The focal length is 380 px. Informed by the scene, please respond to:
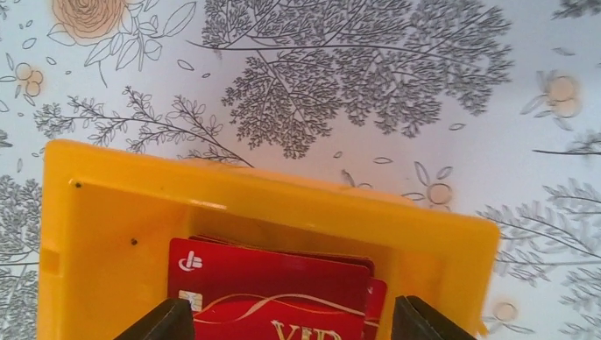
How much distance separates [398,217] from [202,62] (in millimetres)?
123

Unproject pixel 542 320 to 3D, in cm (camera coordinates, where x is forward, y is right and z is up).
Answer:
(15.9, 10.3, -6.4)

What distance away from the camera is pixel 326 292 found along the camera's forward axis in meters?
0.149

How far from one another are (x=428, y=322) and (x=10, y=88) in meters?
0.221

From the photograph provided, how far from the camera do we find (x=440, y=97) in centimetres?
15.8

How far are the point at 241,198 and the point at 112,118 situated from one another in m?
0.121

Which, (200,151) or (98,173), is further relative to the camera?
(200,151)

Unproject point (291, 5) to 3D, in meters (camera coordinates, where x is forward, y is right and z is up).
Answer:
(0.163, -0.004, 0.070)

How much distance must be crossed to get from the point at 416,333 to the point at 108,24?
0.604 feet

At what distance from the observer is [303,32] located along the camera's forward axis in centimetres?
16.4

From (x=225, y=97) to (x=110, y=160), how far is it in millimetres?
81

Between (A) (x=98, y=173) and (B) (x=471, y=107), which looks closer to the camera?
(A) (x=98, y=173)

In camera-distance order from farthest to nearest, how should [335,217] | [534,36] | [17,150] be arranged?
[17,150] > [534,36] > [335,217]

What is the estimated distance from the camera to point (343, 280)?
0.486 feet

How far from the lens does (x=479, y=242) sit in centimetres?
8.7

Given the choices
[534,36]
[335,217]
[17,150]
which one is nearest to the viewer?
[335,217]

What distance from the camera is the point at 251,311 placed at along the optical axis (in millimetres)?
156

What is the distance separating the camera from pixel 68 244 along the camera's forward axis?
0.104 meters

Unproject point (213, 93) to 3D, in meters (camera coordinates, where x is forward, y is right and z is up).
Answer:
(0.172, -0.040, 0.035)

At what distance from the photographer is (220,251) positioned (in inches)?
6.13

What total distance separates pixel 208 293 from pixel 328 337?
0.053 metres

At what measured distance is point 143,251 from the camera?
0.465ft

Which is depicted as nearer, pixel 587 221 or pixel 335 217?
pixel 335 217
